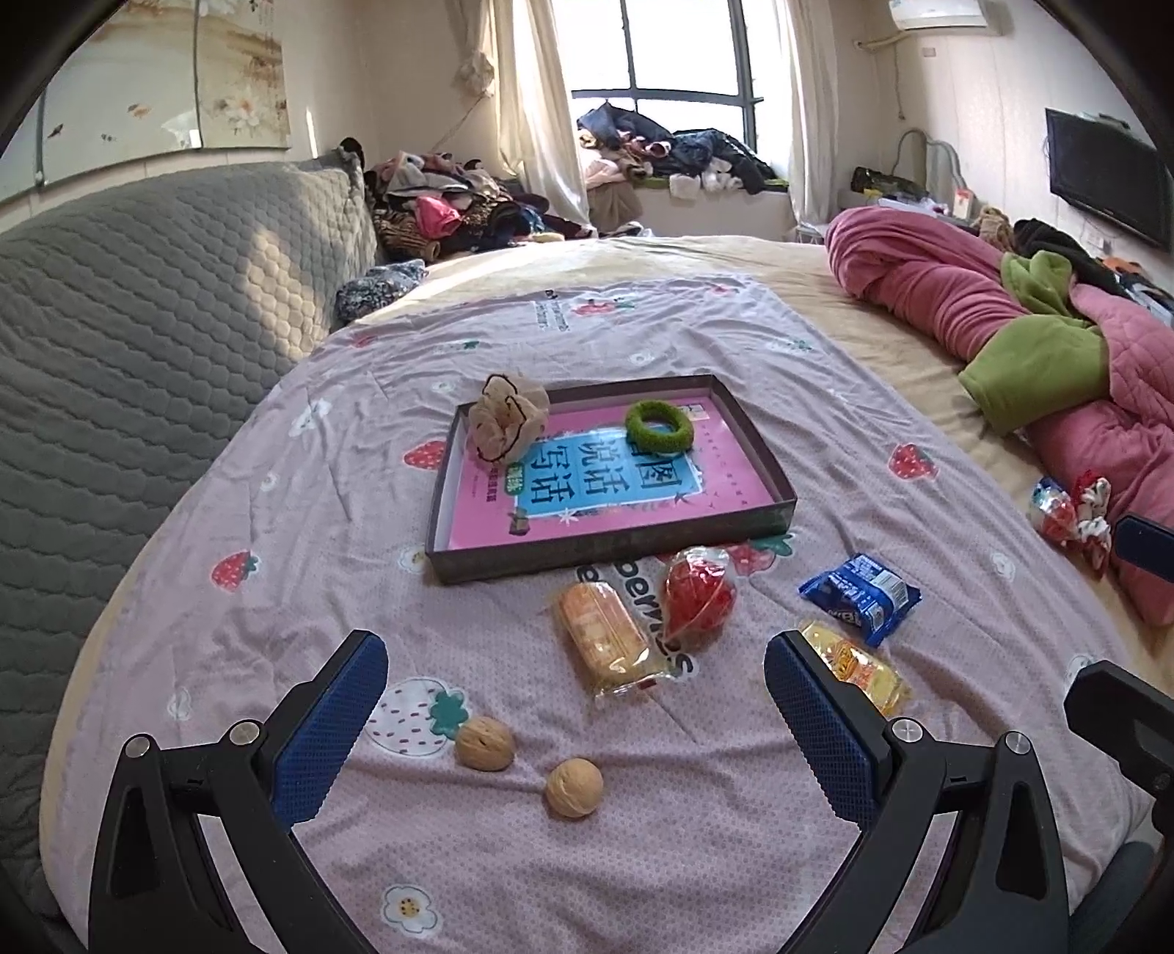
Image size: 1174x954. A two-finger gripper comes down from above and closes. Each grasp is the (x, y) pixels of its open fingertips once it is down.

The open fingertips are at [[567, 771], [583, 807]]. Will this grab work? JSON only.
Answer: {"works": false, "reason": "too_narrow"}

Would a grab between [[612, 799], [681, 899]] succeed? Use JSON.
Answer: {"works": false, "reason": "misses"}

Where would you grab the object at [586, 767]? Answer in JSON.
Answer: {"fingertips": [[550, 740], [604, 839]]}

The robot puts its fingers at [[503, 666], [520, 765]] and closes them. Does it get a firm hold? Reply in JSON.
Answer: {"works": false, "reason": "slips"}

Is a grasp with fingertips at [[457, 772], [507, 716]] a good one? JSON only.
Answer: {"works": false, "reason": "slips"}

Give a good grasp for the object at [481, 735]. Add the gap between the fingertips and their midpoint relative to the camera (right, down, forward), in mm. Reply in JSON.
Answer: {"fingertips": [[484, 694], [487, 798]], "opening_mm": 69, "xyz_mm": [-55, 141, 235]}

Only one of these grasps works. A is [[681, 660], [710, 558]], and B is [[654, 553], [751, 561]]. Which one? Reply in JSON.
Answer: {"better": "A", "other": "slips"}

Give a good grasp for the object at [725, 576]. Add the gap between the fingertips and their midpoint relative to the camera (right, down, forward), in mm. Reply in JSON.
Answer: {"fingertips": [[643, 598], [749, 609]], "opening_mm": 71, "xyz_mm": [77, 66, 286]}

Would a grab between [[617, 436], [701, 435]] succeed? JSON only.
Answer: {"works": true}

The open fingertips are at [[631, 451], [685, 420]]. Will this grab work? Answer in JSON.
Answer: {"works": true}

